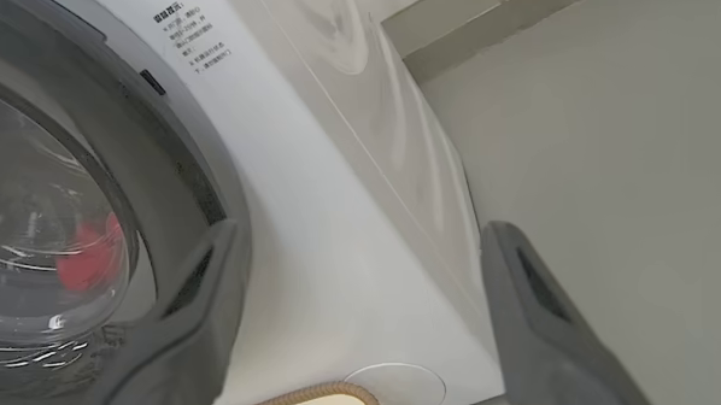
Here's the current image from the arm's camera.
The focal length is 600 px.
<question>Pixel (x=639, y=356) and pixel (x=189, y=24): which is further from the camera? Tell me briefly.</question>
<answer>I'd go with pixel (x=639, y=356).</answer>
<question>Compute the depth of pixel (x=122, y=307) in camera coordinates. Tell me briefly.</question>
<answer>Pixel (x=122, y=307) sits about 53.8 cm away.</answer>
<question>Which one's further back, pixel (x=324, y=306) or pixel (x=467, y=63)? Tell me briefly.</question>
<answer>Pixel (x=467, y=63).</answer>
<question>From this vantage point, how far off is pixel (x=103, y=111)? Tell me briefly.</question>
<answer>Roughly 36.5 cm from the viewpoint.</answer>
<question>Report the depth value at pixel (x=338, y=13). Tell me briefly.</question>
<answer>Around 63.3 cm.</answer>
